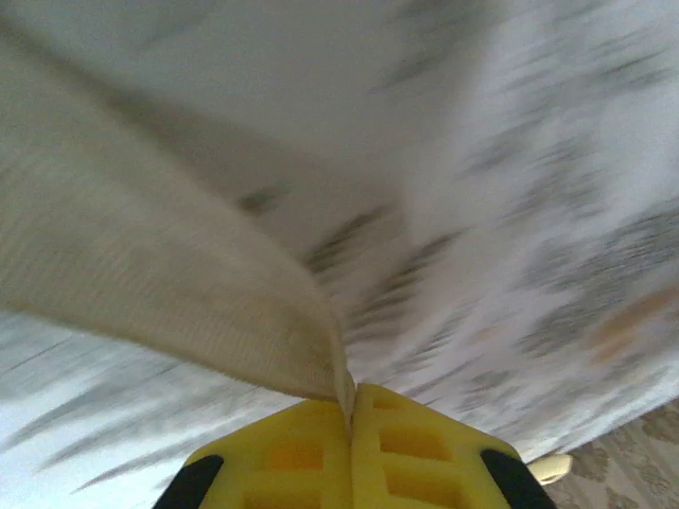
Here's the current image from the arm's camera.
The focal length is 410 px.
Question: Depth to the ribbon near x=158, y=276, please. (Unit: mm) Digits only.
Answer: 54

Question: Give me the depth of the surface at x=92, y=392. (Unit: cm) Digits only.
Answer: 7.0

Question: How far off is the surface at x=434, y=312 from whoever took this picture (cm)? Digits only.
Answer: 9.7

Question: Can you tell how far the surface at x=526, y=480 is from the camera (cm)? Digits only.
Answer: 5.6

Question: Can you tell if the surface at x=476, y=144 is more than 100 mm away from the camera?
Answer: No.

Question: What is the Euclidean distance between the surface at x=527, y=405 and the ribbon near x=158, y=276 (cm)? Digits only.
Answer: 23.1

